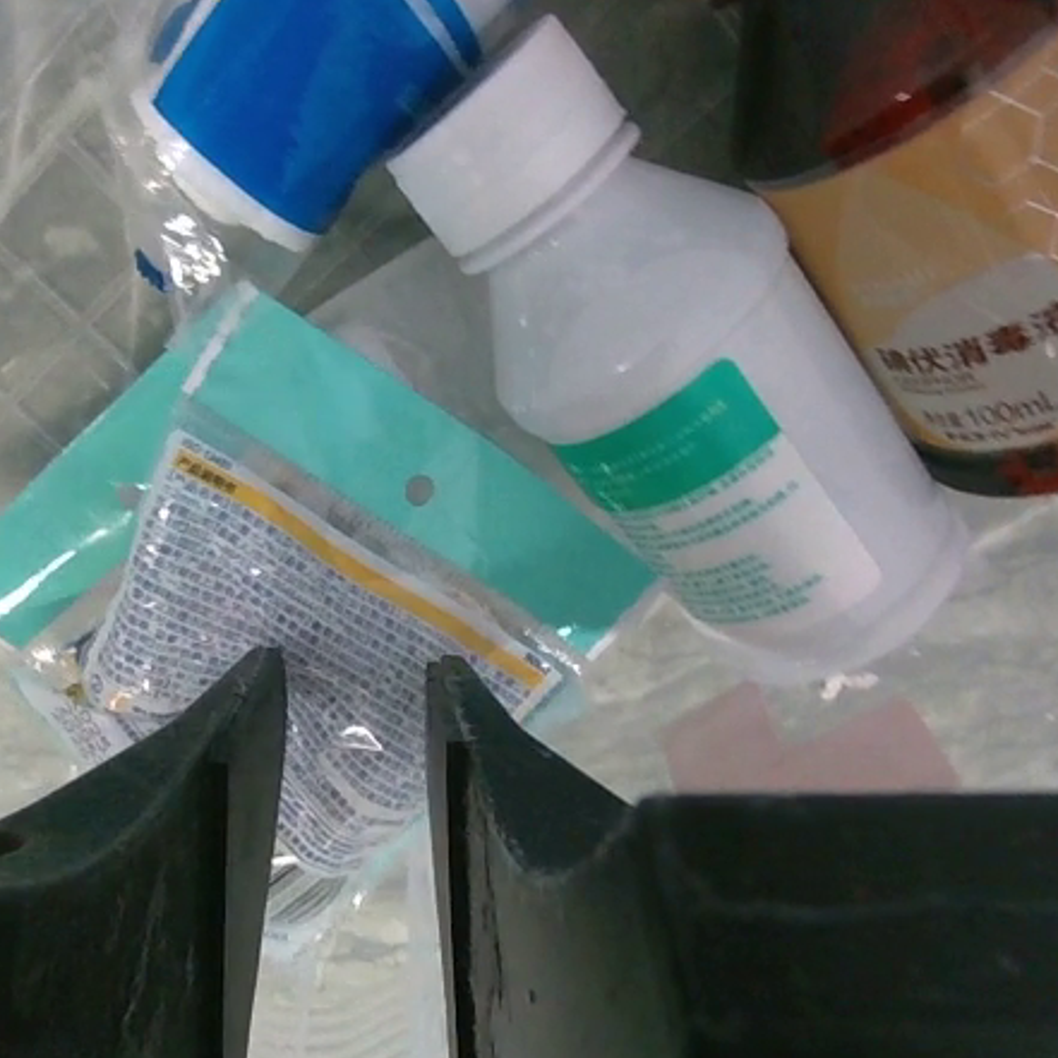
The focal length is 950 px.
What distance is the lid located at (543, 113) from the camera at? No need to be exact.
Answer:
Roughly 122 mm from the viewpoint.
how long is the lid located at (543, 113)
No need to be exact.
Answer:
Maybe 29 mm.
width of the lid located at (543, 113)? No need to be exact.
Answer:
My estimate is 17 mm.
